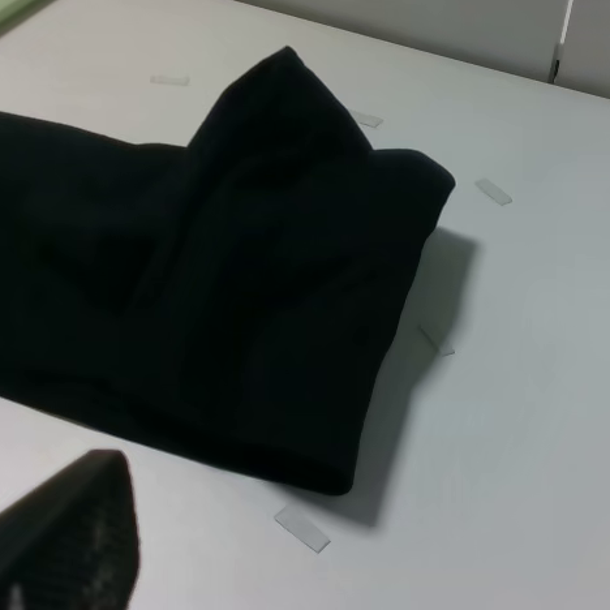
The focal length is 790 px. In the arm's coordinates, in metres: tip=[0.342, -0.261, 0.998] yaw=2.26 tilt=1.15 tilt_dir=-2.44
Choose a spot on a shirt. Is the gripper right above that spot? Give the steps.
Shirt: at (217, 273)
Going straight down, the gripper lands: below the image
Gap right in the image: about -0.101 m
Gap up in the image: about 0.241 m
Image right, in the arm's axes = (cos(yaw), sin(yaw)) = (cos(2.26), sin(2.26)) = (-0.636, 0.772)
Image up, in the arm's axes = (-sin(yaw), cos(yaw)) = (-0.772, -0.636)
Move = gap right * image right + gap up * image up = -0.101 * (-0.636, 0.772) + 0.241 * (-0.772, -0.636) = (-0.122, -0.231) m
New position = tip + move = (0.342, -0.261) + (-0.122, -0.231) = (0.220, -0.492) m
Distance to move = sqrt((-0.122)^2 + (-0.231)^2) = 0.261 m
Lined up (within 0.02 m)? 0.261 >= 0.02, so no
